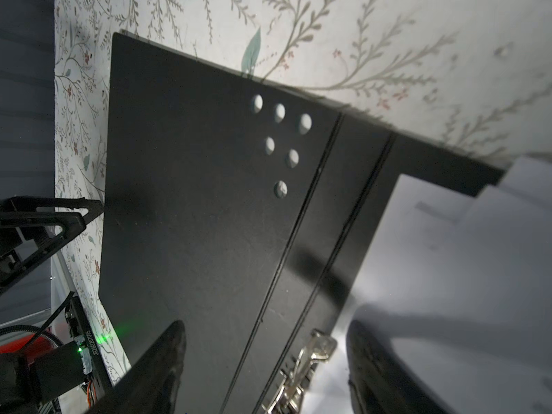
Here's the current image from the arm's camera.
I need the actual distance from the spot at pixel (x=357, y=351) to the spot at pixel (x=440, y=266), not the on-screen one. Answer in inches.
1.7
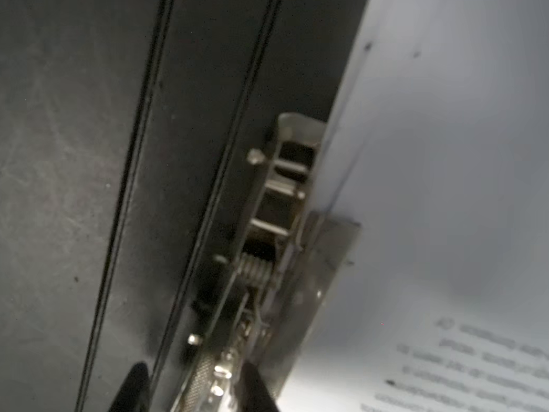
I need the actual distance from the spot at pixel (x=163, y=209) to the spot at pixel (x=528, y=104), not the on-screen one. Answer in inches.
3.0
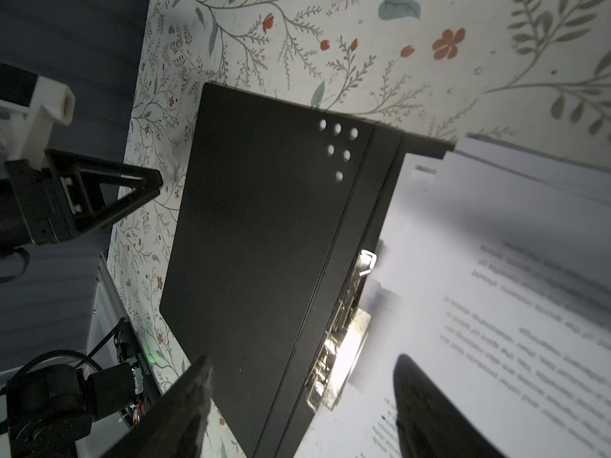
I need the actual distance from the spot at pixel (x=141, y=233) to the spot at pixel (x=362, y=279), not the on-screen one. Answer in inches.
16.0
